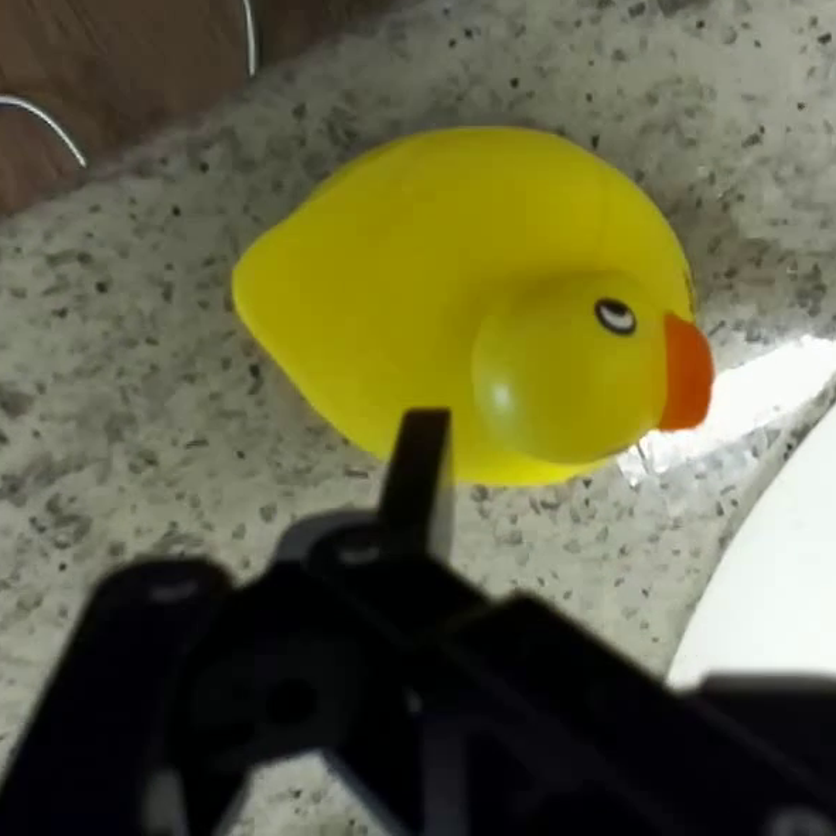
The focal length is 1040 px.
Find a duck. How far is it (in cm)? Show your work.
Pixel: (466, 286)
Endpoints: (296, 388), (672, 229)
Size in the image = sqrt((672 - 296)^2 + (388 - 229)^2) = 408 px
Real size: about 8.2 cm
Distance = focal length * real size / size in the image = 1040 * 8.2 / 408 = 20.9 cm
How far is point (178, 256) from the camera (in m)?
0.227
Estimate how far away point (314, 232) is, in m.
0.195
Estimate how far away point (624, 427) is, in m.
0.179
